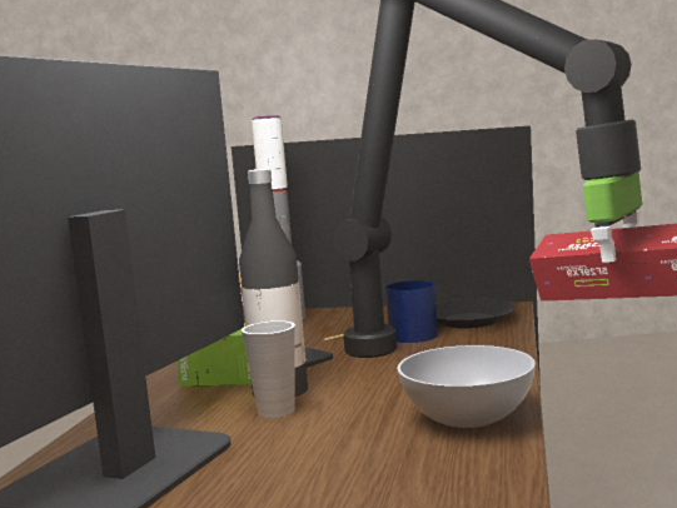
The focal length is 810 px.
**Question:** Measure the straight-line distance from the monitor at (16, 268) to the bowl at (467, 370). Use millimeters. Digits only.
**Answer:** 541

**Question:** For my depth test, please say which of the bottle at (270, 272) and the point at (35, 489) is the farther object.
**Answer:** bottle at (270, 272)

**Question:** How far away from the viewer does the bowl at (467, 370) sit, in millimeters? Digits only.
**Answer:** 1009

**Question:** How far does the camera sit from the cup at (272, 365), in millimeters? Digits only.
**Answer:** 986

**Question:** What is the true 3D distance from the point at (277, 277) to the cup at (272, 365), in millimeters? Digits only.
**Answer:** 122

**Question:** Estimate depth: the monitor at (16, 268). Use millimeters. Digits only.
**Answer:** 745

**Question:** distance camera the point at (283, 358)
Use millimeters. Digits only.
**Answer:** 990

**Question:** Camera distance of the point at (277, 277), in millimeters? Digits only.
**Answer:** 1046

